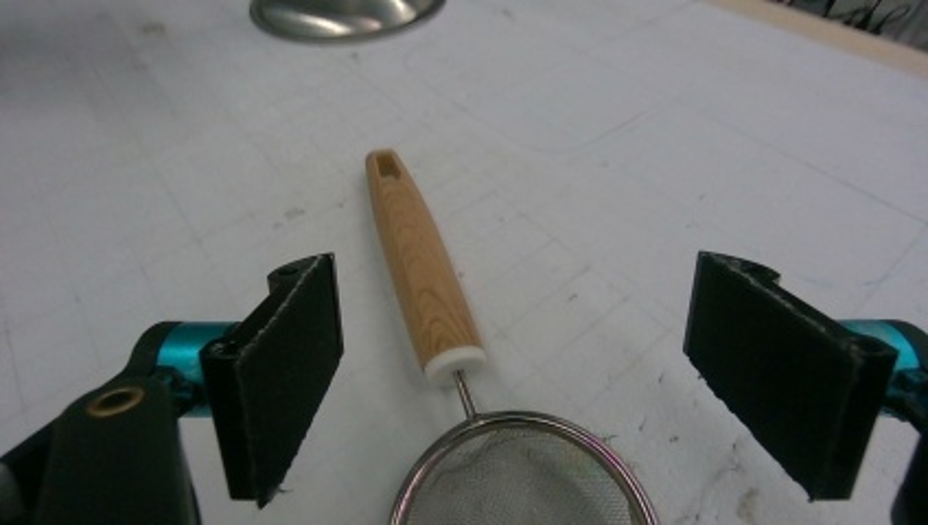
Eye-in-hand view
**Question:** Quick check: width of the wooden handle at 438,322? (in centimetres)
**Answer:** 2.1 cm.

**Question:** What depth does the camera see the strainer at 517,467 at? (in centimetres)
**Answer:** 14.1 cm.

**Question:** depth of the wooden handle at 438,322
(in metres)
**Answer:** 0.151 m.

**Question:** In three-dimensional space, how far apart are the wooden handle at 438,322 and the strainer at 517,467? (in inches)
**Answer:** 1.9 in.

